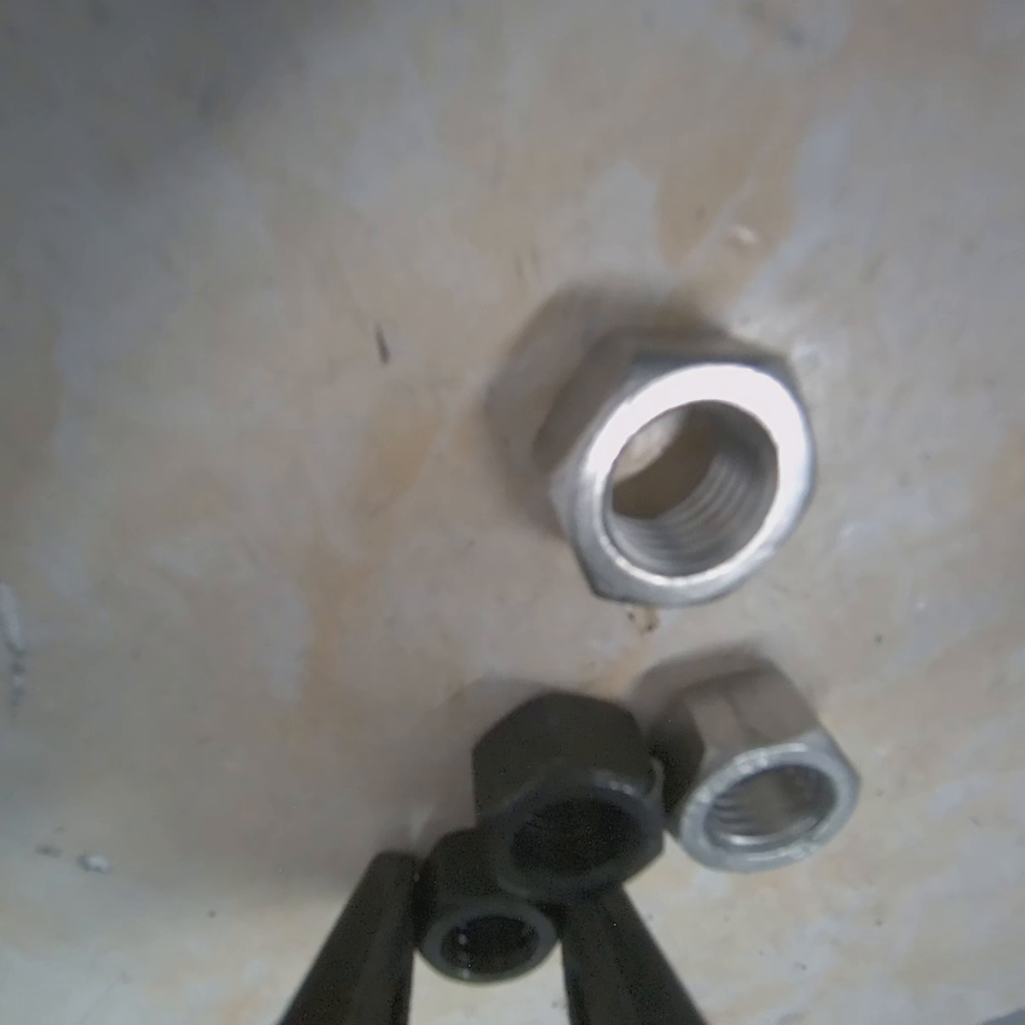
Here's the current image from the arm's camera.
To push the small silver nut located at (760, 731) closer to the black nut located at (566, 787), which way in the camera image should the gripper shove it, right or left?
left

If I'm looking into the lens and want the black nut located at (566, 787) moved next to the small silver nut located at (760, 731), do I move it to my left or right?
left

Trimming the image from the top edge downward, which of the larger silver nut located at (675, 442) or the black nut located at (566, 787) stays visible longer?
the black nut

